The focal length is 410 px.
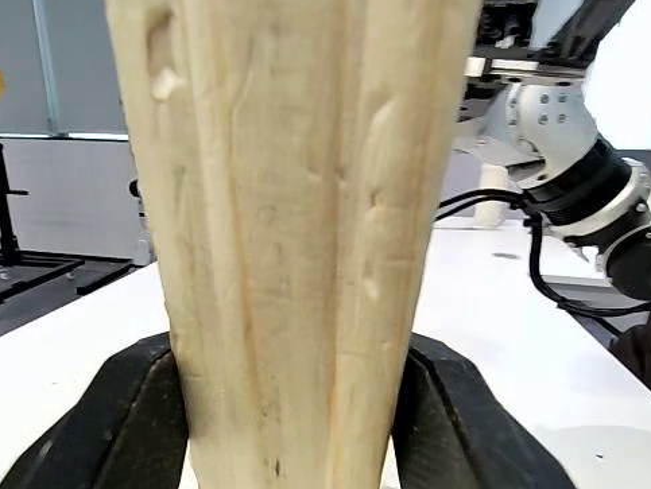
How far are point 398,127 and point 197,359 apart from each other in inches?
1.89

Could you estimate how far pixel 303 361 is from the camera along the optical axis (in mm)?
65

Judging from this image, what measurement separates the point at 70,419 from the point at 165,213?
0.109 feet

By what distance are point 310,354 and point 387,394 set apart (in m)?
0.015

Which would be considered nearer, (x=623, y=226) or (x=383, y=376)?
(x=383, y=376)

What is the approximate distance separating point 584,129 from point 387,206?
0.928 ft

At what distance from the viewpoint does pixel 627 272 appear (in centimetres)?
31.1

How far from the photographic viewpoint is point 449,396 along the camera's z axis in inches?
2.47

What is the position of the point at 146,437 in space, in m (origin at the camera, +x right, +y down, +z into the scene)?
(-0.029, 0.031, 0.060)

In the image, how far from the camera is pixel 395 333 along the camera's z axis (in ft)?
0.205

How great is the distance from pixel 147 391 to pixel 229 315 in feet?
0.061

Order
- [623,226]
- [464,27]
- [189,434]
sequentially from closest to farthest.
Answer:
1. [464,27]
2. [189,434]
3. [623,226]

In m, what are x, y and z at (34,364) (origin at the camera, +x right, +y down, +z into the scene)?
(-0.303, 0.124, 0.397)

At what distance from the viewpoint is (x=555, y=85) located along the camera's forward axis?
10.40 inches

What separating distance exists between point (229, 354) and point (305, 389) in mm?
14

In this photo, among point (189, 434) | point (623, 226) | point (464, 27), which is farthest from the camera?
point (623, 226)

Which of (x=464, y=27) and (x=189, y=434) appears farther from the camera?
(x=189, y=434)

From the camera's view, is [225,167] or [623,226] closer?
[225,167]

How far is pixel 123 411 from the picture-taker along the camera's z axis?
0.057 m

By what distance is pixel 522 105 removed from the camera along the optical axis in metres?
0.270

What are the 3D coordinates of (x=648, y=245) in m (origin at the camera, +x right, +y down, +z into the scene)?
(0.222, 0.003, 0.299)

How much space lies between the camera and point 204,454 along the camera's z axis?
77mm

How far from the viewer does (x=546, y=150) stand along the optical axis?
0.932ft
